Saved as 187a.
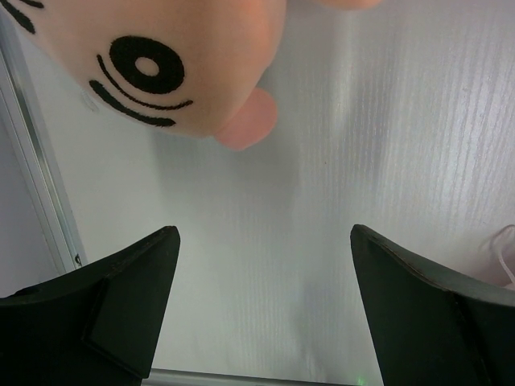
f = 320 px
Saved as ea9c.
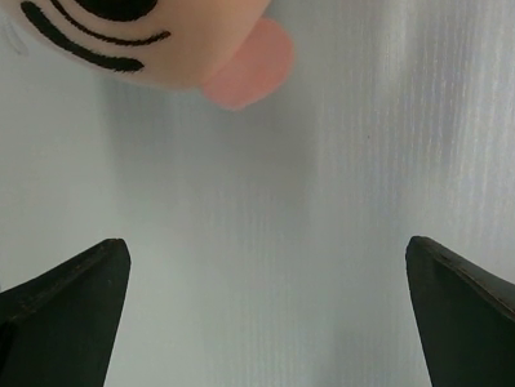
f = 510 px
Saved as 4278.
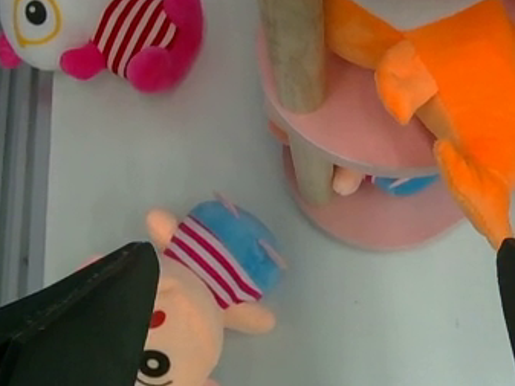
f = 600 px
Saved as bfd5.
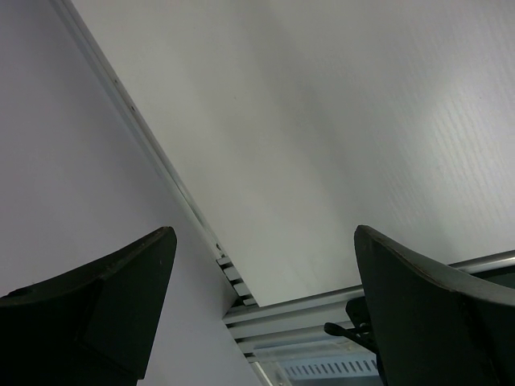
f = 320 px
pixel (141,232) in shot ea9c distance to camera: 234 millimeters
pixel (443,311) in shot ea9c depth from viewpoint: 116 millimeters
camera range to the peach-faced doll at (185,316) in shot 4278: 430 millimeters
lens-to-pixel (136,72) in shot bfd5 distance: 393 millimeters
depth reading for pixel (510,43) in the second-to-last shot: 300 millimeters
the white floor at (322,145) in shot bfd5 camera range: 329 millimeters
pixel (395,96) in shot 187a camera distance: 172 millimeters
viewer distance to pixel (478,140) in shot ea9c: 195 millimeters
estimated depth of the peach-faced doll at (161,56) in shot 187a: 99 millimeters
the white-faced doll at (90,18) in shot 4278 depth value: 556 millimeters
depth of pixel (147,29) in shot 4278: 556 millimeters
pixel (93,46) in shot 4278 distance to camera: 562 millimeters
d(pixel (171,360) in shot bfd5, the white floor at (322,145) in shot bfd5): 339 millimeters
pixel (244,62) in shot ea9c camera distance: 146 millimeters
